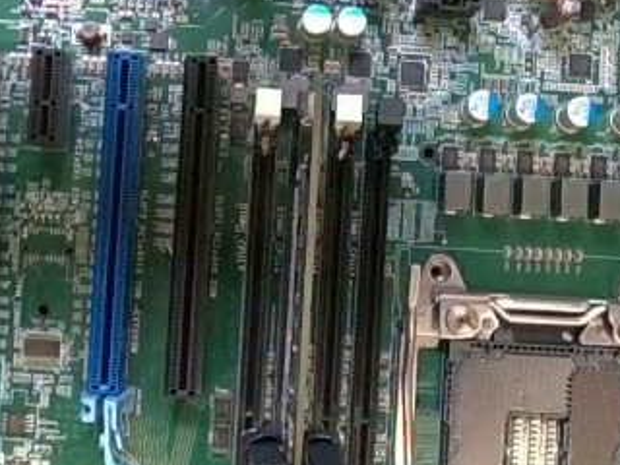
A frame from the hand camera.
What is the distance between the camera and the spot at pixel x=250, y=413?
1. 8.0 inches
2. 5.5 inches
1.
Is distance camera to the spot at pixel x=444, y=225 smaller than 3.8 inches?
1. Yes
2. No
2.
Is the spot at pixel x=35, y=0 less than 10 inches away from where the picture was taken?
1. Yes
2. No
1.
camera to the spot at pixel x=605, y=239 distance pls
1. 8.5 inches
2. 4.5 inches
1.
What is the distance between the camera and the spot at pixel x=279, y=0?
1. 60.1 inches
2. 31.1 inches
3. 8.3 inches
4. 16.1 inches
3.
Compute the depth of the spot at pixel x=613, y=303 in camera coordinates.
1. 4.6 inches
2. 8.5 inches
2.
Could you estimate how far the spot at pixel x=446, y=380 is from the camera?
1. 4.7 inches
2. 8.2 inches
2.
